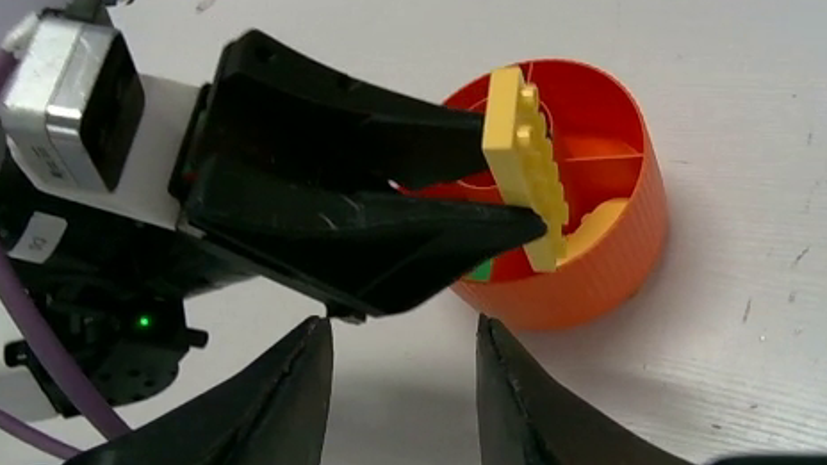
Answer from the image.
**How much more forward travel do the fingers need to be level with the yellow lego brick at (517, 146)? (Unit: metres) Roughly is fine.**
0.08 m more.

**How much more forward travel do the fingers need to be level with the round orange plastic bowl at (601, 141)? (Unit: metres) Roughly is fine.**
0.26 m more.

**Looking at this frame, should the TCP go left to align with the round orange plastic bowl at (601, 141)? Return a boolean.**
False

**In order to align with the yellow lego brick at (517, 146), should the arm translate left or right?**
It's right for the yellow lego brick at (517, 146).

